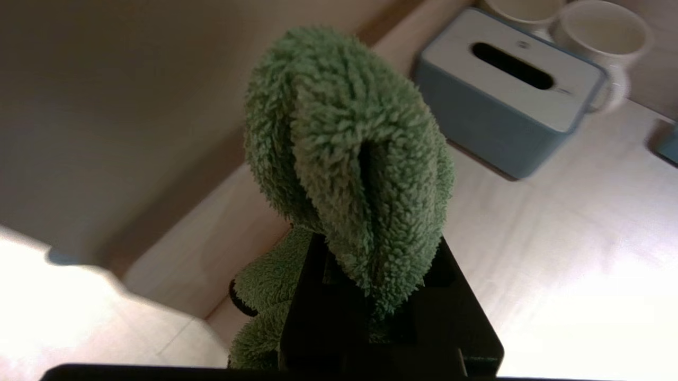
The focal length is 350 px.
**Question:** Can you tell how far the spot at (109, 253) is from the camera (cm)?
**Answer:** 18.7 cm

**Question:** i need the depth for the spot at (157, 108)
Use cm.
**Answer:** 15.8 cm

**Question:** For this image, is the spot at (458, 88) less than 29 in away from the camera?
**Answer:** yep

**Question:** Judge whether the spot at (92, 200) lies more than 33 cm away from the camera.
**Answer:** nope

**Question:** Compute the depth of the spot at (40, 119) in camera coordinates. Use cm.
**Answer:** 12.1 cm

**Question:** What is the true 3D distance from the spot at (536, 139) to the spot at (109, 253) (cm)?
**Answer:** 35.1 cm

